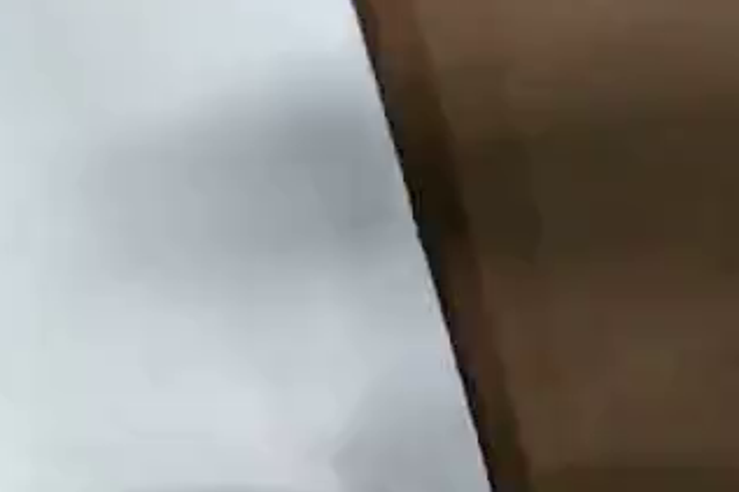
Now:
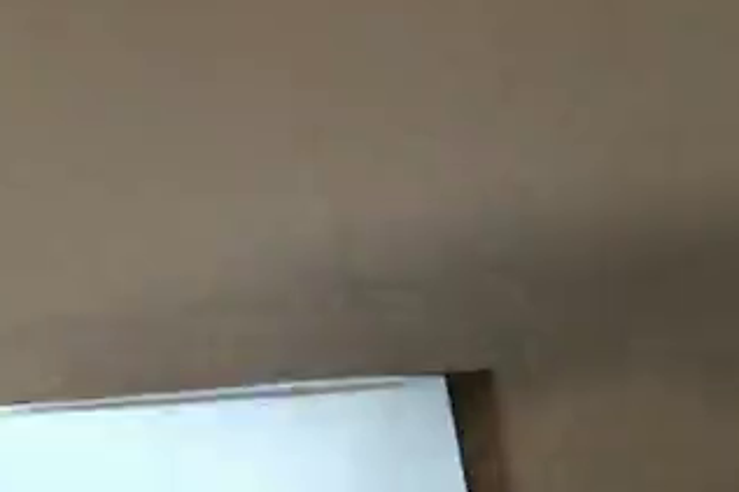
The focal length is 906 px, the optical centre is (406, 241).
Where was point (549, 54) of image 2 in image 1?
out of view
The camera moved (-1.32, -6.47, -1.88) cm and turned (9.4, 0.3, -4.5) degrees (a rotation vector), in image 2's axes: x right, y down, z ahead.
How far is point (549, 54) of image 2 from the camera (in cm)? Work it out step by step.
In image 1: out of view, so can't triangulate
Estimated depth: about 15.0 cm
